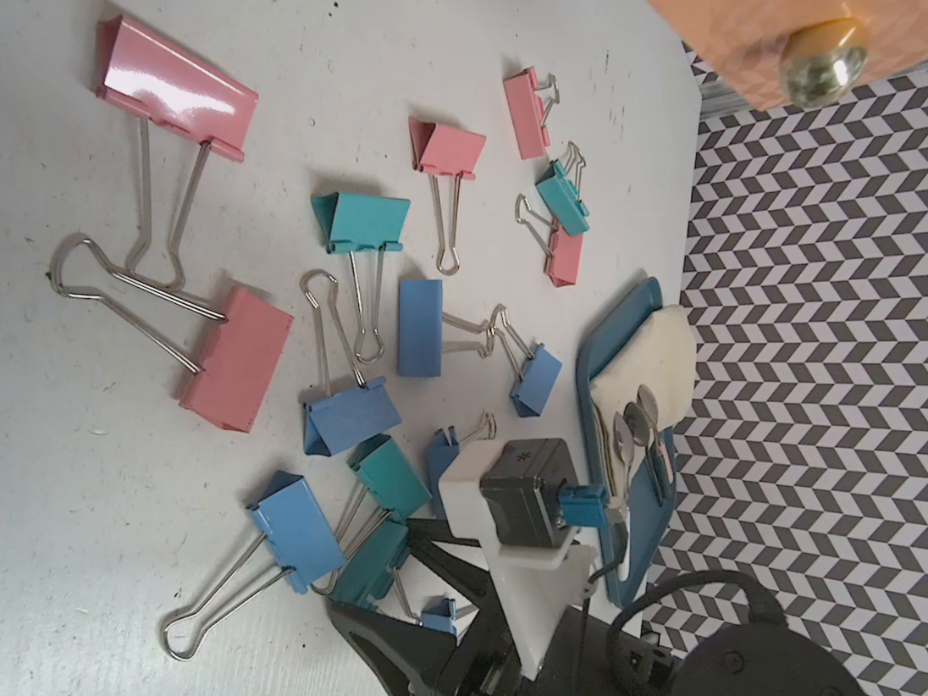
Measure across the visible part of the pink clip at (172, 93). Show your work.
Actual span: about 2.6 cm
Endpoints: (158, 124), (191, 55)
Apparent span = sqrt((191 - 158)^2 + (124 - 55)^2) = 76 px
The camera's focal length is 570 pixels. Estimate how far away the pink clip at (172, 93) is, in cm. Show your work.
Distance from the camera = focal length * actual span / apparent span = 570 * 2.6 / 76 = 19.5 cm
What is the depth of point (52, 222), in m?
0.19
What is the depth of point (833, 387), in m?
0.72
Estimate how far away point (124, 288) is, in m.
0.21
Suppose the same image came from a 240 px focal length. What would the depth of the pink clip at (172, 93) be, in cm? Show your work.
Distance from the camera = focal length * actual span / apparent span = 240 * 2.6 / 76 = 8.2 cm
